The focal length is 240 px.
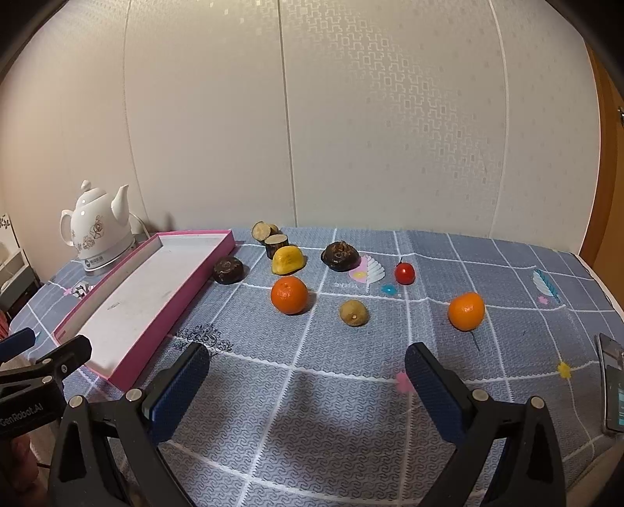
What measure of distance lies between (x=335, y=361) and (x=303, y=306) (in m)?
0.070

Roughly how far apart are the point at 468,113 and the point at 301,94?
287 mm

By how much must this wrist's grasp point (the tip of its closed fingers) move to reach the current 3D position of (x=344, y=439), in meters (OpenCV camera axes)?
(0.026, 0.087, 0.014)

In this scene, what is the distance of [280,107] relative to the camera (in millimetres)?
335

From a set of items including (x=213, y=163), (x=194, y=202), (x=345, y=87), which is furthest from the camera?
(x=194, y=202)

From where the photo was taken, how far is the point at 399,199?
1.274 ft

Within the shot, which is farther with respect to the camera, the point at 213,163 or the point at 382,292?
the point at 213,163

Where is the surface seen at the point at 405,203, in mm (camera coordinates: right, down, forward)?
(175, -120, 389)

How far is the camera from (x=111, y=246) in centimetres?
37.4

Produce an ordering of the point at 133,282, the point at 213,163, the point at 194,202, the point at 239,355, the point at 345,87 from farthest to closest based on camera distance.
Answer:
the point at 194,202 > the point at 213,163 > the point at 133,282 > the point at 345,87 > the point at 239,355

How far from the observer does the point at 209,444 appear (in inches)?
5.45

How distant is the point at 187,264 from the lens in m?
0.361

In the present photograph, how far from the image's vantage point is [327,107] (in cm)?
32.4

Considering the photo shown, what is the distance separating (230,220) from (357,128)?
307 mm

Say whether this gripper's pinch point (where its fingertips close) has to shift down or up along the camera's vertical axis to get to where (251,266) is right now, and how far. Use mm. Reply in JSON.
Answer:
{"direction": "up", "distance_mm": 43}

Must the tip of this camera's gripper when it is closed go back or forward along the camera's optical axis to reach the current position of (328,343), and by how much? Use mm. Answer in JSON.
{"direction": "forward", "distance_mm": 94}

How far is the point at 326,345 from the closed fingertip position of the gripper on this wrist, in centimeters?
9.9

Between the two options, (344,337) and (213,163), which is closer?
(344,337)

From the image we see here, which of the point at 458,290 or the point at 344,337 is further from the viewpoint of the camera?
the point at 458,290

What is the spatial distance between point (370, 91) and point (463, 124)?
0.167 meters

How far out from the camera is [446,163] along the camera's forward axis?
0.332m

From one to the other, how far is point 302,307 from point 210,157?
35.2cm

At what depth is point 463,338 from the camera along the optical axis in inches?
8.08

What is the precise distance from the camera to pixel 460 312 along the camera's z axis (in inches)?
7.97

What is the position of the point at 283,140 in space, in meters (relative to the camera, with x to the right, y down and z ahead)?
(-0.040, -0.224, 0.368)

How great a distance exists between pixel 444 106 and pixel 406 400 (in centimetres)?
41.8

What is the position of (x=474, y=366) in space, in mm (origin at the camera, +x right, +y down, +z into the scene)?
(160, 91, 175)
